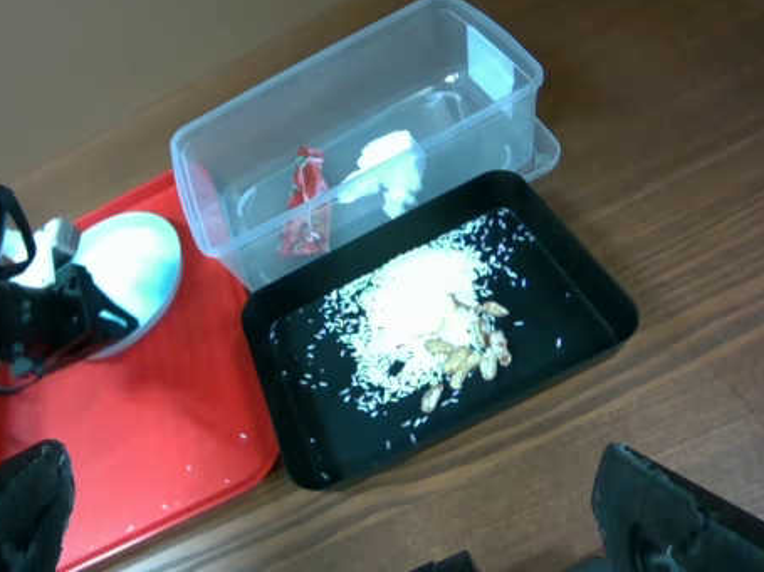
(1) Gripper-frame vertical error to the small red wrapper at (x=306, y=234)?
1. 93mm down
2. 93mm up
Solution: 1
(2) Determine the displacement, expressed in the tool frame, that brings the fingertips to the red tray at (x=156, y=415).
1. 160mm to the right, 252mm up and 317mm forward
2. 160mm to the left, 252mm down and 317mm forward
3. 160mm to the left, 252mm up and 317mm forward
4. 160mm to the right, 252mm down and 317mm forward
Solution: 2
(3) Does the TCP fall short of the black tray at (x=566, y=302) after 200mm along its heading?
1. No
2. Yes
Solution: 2
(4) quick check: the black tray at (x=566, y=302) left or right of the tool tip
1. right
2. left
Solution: 1
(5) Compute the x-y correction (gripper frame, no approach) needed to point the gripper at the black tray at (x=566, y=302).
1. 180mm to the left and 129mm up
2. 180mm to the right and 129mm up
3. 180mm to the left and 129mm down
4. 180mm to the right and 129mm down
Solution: 4
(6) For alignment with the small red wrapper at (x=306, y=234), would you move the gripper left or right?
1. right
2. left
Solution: 2
